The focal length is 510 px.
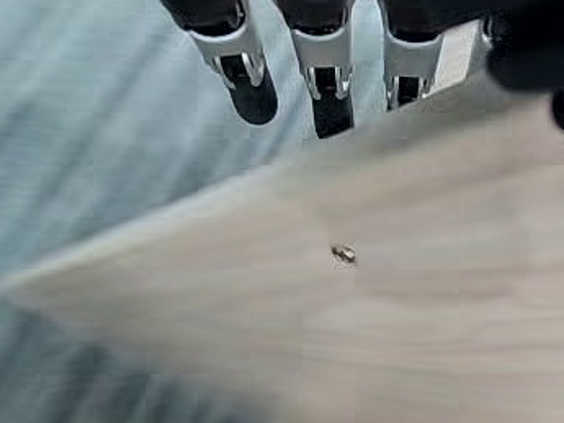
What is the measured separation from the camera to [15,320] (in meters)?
0.634

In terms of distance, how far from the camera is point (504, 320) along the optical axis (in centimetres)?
16.9

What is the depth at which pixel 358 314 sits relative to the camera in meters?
0.227

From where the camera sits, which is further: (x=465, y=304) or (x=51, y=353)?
(x=51, y=353)

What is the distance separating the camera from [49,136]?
68.4cm

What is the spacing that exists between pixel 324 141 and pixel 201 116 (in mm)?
641

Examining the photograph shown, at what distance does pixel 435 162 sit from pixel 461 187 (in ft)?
0.034

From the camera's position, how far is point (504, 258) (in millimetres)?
140

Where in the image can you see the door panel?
[453, 325]

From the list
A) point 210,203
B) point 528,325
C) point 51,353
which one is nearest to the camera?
point 528,325

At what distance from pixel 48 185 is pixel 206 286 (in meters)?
0.457

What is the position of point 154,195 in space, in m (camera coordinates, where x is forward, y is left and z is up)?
(0.736, 0.168, 0.019)

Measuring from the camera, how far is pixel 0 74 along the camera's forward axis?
66.8 cm

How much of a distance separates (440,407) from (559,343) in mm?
148

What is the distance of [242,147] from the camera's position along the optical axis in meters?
0.812

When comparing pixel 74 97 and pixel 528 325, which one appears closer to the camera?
pixel 528 325

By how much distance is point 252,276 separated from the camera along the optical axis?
245 mm

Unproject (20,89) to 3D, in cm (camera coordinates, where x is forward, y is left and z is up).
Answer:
(67.6, 29.7, 13.8)
